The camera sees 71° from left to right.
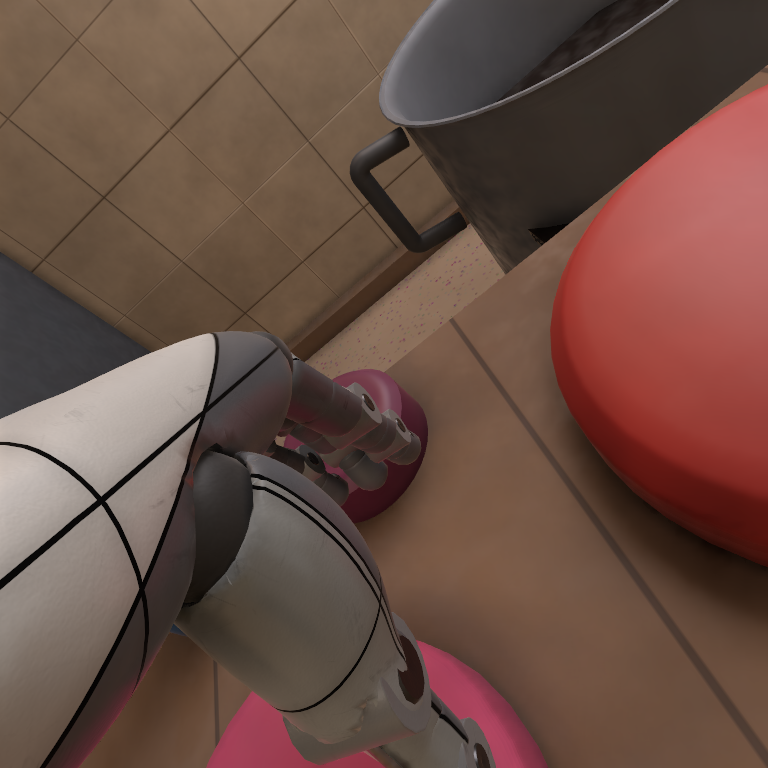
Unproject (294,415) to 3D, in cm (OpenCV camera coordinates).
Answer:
(-2.6, 0.9, 15.6)

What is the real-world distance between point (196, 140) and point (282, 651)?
1.744 m

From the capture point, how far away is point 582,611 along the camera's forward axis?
0.234 meters

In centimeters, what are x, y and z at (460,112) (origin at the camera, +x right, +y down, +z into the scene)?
(16.8, -59.5, 118.3)

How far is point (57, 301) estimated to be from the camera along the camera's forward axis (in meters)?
1.675

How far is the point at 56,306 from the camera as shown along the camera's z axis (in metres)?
1.654

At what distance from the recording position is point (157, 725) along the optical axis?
35.0 cm

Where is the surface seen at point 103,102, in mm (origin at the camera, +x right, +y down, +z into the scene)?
(-756, -758, 1455)

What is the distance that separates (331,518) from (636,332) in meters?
0.197

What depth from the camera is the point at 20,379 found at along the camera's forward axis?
1.346m

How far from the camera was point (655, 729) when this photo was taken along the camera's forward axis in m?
0.197

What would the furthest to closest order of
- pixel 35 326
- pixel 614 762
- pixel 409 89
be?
1. pixel 35 326
2. pixel 409 89
3. pixel 614 762

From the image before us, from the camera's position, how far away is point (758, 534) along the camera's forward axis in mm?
185

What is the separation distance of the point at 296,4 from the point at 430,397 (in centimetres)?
150.8

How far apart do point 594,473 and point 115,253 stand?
1.775 m

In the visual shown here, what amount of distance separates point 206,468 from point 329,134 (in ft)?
5.770

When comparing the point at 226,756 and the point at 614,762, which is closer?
the point at 614,762

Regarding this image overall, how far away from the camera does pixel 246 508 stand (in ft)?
0.280

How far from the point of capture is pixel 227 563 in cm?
8.1

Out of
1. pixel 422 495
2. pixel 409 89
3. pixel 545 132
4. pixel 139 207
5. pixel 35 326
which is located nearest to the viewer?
pixel 422 495

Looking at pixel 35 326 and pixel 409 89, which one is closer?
pixel 409 89

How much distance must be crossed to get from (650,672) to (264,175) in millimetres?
1719
